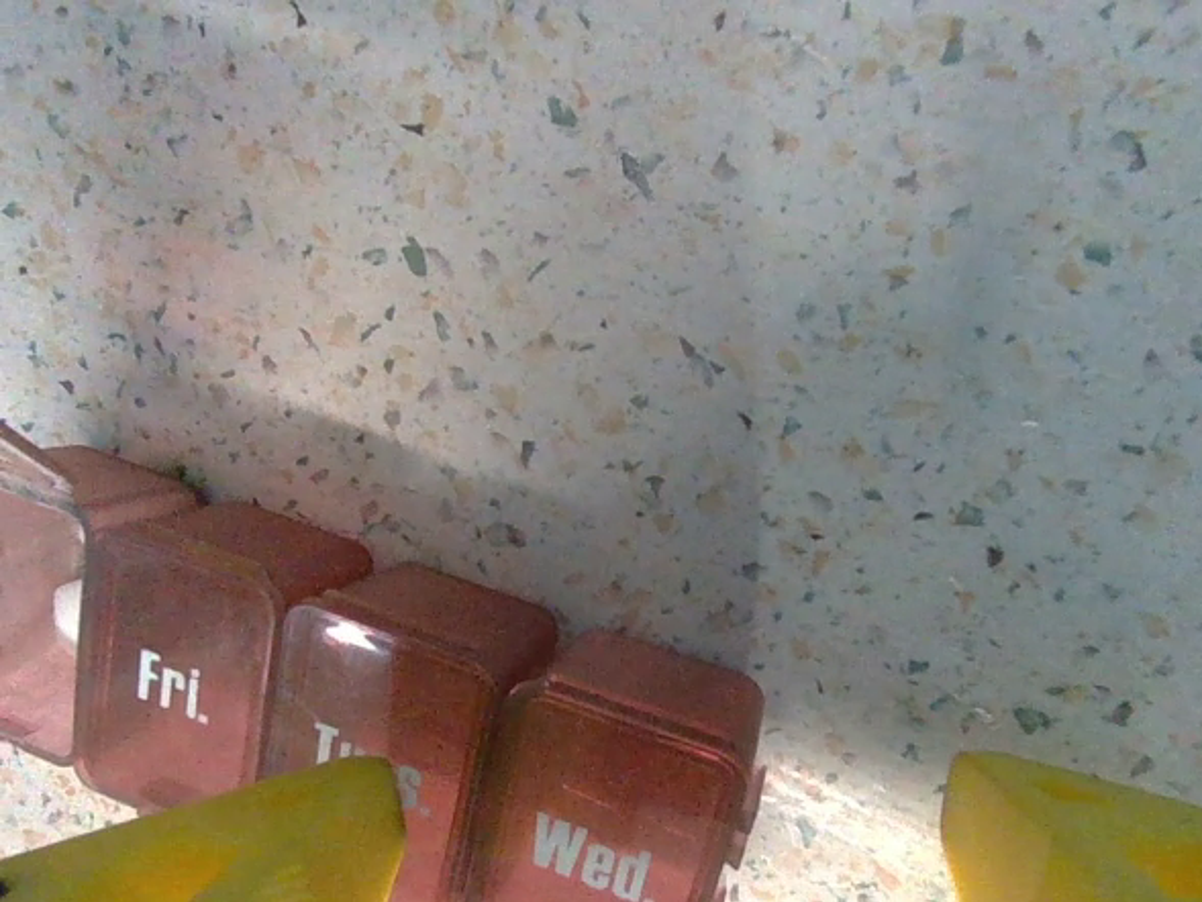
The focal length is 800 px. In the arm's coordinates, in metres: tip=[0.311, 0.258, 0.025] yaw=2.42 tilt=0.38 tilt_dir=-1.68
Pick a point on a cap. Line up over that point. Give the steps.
Cap: pixel (623, 786)
Where the gripper would land: (667, 794)
Error right in the image ≈ -0.003 m
Error up in the image ≈ 0.005 m
Image right, in the arm's axes = (cos(yaw), sin(yaw)) = (cos(2.42), sin(2.42)) = (-0.751, 0.661)
Image up, in the arm's axes = (-sin(yaw), cos(yaw)) = (-0.661, -0.751)
Move = error right × image right + error up × image up = -0.003 × (-0.751, 0.661) + 0.005 × (-0.661, -0.751) = (-0.001, -0.006) m
New position = tip + move = (0.311, 0.258) + (-0.001, -0.006) = (0.310, 0.252) m
Distance to move = √((-0.001)² + (-0.006)²) = 0.006 m
Lined up before the move (within 0.02 m)? 0.006 < 0.02, so yes
